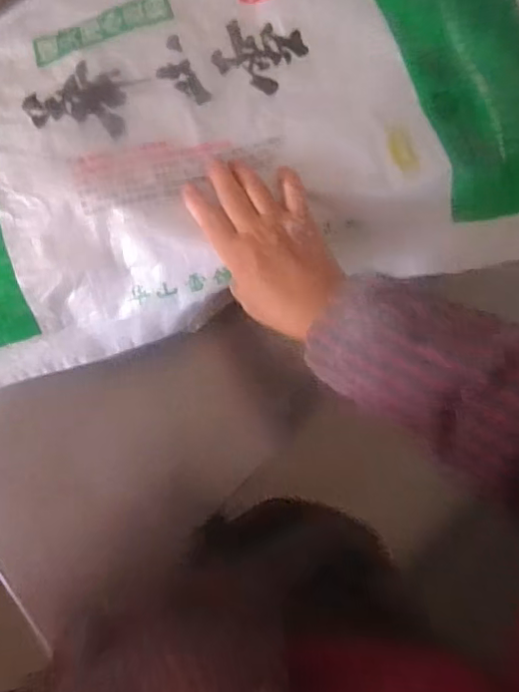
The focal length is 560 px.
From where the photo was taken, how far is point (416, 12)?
0.525 metres

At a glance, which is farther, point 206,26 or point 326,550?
point 326,550

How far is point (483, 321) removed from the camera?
39.8 centimetres

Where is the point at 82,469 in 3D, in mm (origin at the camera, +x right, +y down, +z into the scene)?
(-181, 119, 590)

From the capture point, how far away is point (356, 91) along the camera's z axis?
0.512 metres

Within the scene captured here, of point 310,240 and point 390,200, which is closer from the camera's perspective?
point 310,240

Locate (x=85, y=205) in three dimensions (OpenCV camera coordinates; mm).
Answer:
(-153, -123, 467)

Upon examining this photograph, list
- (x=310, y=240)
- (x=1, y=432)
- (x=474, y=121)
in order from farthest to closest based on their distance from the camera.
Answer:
1. (x=1, y=432)
2. (x=474, y=121)
3. (x=310, y=240)

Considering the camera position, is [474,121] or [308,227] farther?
[474,121]

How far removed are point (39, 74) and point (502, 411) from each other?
1.564 feet

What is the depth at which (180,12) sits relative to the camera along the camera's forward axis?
495 mm

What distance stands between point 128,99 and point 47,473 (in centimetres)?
37.8

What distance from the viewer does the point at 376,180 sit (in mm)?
512

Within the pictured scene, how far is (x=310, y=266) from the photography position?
17.91 inches

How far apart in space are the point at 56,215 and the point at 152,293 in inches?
4.37

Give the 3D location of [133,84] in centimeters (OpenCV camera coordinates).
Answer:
(-11.6, -24.6, 48.2)

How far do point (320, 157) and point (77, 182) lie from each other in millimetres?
225

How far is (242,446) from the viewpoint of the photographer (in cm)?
66.4

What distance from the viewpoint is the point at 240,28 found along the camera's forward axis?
50.5cm

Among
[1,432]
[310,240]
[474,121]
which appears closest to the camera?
[310,240]

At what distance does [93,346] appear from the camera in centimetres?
53.4

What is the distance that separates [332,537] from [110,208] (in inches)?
14.11

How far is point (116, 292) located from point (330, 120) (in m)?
0.257
